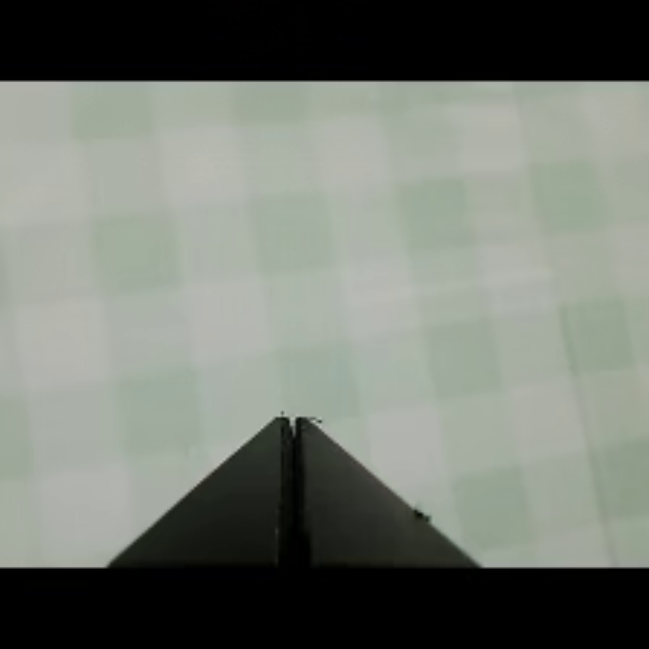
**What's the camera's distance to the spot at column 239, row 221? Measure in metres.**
0.342 m

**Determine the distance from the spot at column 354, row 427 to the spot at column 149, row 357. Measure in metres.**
0.105 m

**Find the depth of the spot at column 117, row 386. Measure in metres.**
0.322 m

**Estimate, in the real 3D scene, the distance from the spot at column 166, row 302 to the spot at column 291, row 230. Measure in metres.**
0.071 m

